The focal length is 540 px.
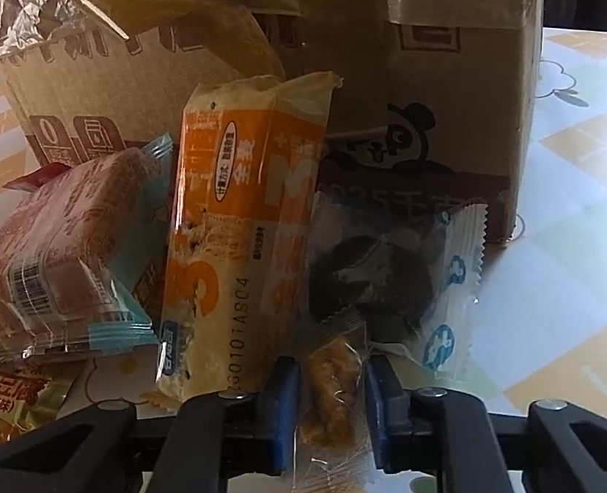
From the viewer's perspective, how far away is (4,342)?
192 millimetres

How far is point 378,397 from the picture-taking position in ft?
0.344

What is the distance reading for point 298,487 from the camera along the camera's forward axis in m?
0.141

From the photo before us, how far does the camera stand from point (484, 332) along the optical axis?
0.617ft

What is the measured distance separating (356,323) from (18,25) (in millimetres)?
221

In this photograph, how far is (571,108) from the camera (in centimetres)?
28.1

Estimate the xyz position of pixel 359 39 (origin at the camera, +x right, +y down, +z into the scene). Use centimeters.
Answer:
(1.8, -6.9, 17.5)

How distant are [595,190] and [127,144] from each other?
23.2cm

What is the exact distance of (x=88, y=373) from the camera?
8.31 inches

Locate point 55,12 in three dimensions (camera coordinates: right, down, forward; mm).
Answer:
(-117, -108, 220)

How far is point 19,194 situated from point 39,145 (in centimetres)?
4.7

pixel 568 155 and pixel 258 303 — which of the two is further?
pixel 568 155

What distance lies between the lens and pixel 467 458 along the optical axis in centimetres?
7.1

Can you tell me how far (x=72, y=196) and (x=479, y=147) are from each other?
16.2cm

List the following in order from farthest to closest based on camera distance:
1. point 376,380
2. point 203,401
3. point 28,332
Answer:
point 28,332 → point 376,380 → point 203,401

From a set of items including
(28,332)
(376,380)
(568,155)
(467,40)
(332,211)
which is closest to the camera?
(376,380)

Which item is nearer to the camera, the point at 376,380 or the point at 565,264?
the point at 376,380

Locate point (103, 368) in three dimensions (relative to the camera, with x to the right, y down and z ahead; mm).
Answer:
(-82, 50, 211)

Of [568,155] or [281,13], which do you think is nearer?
[281,13]

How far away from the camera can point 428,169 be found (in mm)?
202

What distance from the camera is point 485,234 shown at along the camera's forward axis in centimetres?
21.5

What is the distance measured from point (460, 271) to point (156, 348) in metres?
0.123

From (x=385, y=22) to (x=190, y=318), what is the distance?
0.372 ft
